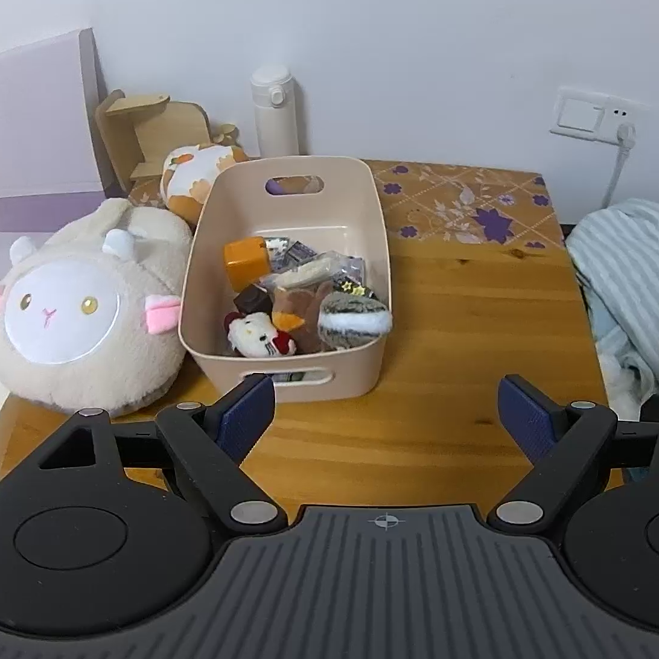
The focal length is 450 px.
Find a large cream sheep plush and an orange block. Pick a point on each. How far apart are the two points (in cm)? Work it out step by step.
Large cream sheep plush: at (81, 296), depth ≈ 37.9 cm
Orange block: at (247, 253), depth ≈ 50.7 cm
Gap across the image ≈ 15.4 cm
Depth gap = 50.7 - 37.9 = 12.8 cm
Distance = sqrt(gap across the image^2 + depth gap^2) = sqrt(15.4^2 + 12.8^2) = 20.0 cm
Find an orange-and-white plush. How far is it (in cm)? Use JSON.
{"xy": [196, 175], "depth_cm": 58.2}
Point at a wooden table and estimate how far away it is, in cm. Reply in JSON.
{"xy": [449, 362], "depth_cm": 51.7}
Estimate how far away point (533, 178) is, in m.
0.733
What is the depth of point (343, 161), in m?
0.568
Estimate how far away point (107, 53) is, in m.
0.526
